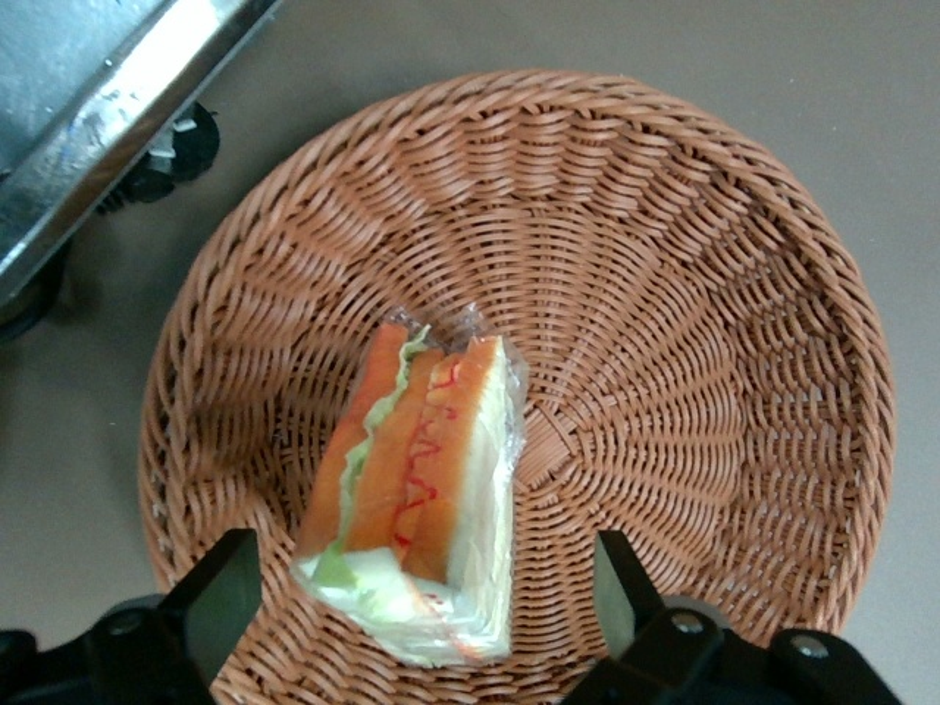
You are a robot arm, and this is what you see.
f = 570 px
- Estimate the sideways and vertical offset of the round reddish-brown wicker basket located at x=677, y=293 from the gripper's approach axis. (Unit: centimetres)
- Right by 10.6 centimetres; up by 6.6 centimetres
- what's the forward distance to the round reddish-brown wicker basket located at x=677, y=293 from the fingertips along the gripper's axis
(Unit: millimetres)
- 108 millimetres
